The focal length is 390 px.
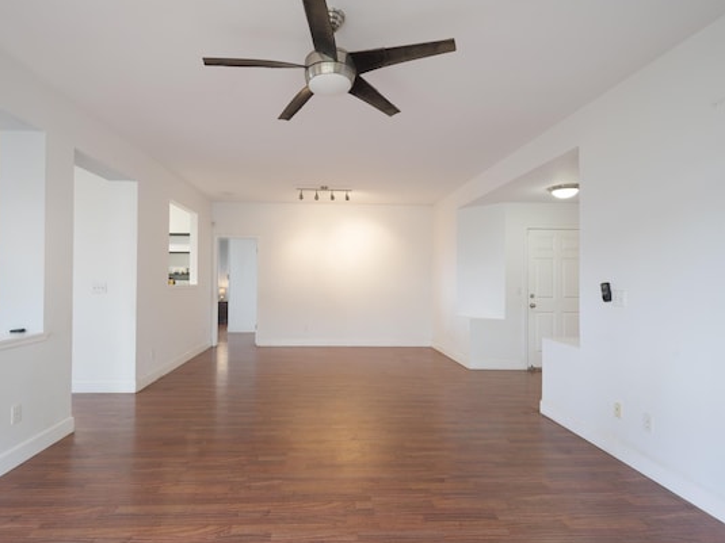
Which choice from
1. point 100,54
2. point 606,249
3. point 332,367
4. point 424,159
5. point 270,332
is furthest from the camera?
point 270,332

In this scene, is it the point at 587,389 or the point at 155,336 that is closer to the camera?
the point at 587,389

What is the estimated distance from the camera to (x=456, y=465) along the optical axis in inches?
106

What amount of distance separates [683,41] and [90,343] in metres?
5.51

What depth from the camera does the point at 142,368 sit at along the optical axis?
4271mm

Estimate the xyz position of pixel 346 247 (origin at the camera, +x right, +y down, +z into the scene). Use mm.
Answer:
(-321, -454, 7308)

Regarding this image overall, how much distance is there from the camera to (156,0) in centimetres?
189

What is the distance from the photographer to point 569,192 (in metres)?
4.65

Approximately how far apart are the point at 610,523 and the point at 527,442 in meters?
1.02

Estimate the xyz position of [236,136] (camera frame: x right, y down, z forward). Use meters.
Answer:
(-1.23, -1.32, 3.74)

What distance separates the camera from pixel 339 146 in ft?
13.5

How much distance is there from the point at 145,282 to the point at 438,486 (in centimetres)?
369

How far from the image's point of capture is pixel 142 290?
424 cm

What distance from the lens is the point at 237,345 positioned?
7068 millimetres

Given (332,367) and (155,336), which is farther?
(332,367)

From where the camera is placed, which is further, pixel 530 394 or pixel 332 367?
pixel 332 367

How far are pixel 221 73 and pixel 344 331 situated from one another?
5.36 meters

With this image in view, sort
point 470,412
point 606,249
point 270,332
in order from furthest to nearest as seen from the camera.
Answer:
point 270,332
point 470,412
point 606,249

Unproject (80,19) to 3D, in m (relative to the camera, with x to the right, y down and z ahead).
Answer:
(-1.52, -1.35, 2.01)

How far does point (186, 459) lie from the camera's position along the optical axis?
103 inches

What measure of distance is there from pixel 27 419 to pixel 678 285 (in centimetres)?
427

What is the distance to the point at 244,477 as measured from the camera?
2.42 meters

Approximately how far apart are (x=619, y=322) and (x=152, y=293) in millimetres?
4596
